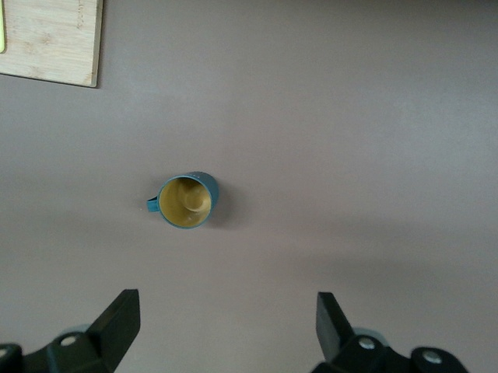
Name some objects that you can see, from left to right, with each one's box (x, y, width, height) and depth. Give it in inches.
wooden cutting board: [0, 0, 103, 87], 20.0 in
blue mug: [147, 172, 72, 57], 21.6 in

